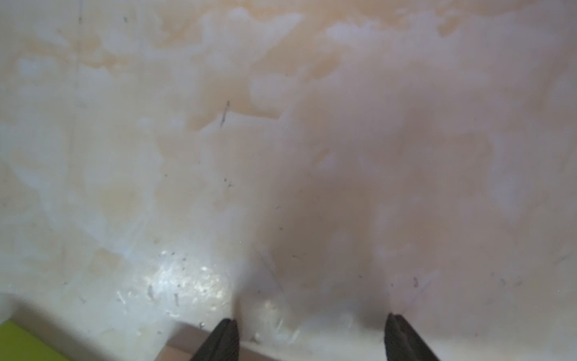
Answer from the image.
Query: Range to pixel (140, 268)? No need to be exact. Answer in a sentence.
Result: The distance from the camera to pixel (140, 268) comes out to 100 millimetres.
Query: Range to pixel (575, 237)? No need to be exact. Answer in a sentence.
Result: The distance from the camera to pixel (575, 237) comes out to 89 millimetres.
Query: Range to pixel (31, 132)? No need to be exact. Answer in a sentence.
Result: The distance from the camera to pixel (31, 132) comes out to 92 millimetres.
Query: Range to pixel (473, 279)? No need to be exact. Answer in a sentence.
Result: The distance from the camera to pixel (473, 279) comes out to 94 millimetres.
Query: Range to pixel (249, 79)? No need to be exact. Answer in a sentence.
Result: The distance from the camera to pixel (249, 79) comes out to 85 millimetres.
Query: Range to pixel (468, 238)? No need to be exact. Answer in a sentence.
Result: The distance from the camera to pixel (468, 238) comes out to 91 millimetres.
